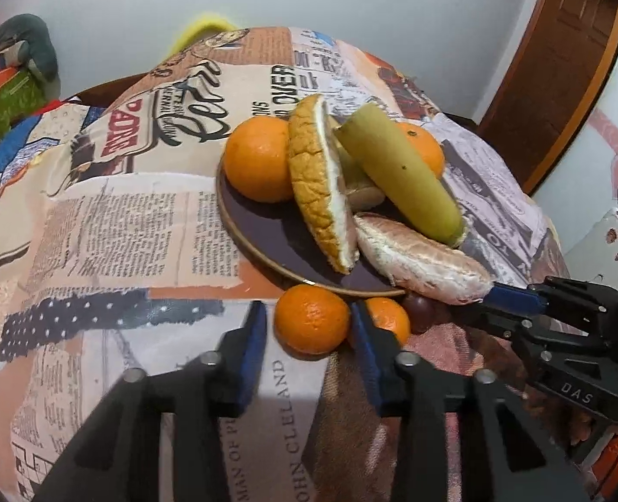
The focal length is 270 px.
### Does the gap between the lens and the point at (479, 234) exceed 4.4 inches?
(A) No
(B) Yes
B

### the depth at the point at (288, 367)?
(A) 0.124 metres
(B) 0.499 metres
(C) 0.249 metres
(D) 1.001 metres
A

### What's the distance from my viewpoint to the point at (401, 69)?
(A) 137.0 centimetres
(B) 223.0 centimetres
A

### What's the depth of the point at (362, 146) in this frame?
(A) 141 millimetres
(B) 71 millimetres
A

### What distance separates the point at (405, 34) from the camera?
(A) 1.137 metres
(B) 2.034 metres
A

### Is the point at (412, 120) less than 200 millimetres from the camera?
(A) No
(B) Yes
A

